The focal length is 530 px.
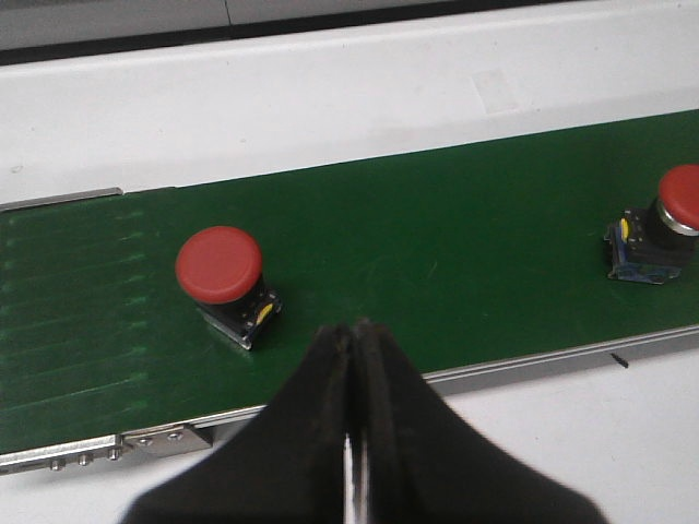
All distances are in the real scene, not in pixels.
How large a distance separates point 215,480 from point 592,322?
0.947ft

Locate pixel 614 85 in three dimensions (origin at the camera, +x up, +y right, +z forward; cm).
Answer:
(13.6, 23.6, 48.3)

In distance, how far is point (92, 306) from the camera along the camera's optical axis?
307 millimetres

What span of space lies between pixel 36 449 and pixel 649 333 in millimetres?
331

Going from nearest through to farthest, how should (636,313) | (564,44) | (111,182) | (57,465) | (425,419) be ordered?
(425,419) → (57,465) → (636,313) → (111,182) → (564,44)

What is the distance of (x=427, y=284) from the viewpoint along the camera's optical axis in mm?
317

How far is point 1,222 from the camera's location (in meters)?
0.33

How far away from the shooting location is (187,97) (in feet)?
1.53

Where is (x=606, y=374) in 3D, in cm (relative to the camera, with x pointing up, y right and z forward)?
(-9.2, 17.2, 36.3)

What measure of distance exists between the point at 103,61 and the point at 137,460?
34.3cm

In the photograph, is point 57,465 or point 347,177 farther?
point 347,177

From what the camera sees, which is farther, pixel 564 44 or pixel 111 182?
pixel 564 44

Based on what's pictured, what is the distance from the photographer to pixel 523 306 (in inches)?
12.23

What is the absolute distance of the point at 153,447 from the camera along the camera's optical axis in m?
0.30

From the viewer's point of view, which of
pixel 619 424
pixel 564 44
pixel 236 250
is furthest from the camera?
pixel 564 44

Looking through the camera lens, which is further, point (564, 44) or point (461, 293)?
point (564, 44)

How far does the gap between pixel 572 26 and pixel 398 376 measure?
52.3 centimetres

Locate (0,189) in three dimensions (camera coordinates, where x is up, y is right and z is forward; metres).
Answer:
(0.038, -0.272, 0.419)

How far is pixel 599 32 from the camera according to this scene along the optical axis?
0.52 m

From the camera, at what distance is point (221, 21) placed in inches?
19.35

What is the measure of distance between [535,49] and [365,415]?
49.1cm

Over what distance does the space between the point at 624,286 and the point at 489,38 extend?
291mm

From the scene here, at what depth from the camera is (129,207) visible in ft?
1.10
